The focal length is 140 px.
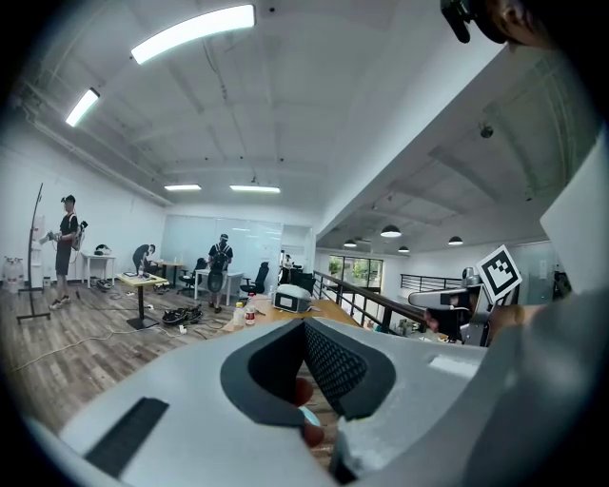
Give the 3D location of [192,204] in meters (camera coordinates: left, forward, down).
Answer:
(3.841, 4.177, -1.435)

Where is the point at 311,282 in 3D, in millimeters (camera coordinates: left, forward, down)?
(-179, 3176, 850)

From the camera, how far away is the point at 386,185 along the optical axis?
137.4 cm

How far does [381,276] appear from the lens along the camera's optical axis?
287.70 inches

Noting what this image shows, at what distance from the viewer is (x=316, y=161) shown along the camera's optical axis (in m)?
3.30

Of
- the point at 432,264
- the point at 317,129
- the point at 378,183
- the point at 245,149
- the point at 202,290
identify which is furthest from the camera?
the point at 432,264

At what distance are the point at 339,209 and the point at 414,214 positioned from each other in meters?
4.45

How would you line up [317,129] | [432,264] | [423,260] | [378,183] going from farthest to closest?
[423,260]
[432,264]
[317,129]
[378,183]

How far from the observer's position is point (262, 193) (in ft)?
14.51

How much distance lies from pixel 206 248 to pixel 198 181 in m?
2.32

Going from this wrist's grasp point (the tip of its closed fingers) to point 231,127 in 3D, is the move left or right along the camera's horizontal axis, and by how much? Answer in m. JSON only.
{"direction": "left", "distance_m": 1.490}

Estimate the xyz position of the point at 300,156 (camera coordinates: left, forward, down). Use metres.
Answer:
(0.083, 3.178, -2.165)

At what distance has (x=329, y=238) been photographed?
678.9 cm

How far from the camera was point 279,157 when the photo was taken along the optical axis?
3251 millimetres

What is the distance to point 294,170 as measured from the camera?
349.5 cm

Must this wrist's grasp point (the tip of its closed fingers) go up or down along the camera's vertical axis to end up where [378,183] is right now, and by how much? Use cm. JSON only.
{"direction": "up", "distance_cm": 72.3}

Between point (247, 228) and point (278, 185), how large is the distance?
1659 mm

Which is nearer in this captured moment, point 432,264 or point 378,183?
point 378,183

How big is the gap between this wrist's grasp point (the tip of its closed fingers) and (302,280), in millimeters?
3127

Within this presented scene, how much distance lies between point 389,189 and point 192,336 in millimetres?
5434

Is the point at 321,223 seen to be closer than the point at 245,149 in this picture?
No

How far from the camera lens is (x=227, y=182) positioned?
13.543 ft

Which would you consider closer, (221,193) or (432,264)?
(221,193)

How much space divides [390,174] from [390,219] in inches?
204.91

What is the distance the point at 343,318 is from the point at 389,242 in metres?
6.83

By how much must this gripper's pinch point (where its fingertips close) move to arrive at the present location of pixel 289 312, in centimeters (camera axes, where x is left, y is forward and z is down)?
(13.9, 117.3, 58.1)

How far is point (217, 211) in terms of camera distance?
4.24 meters
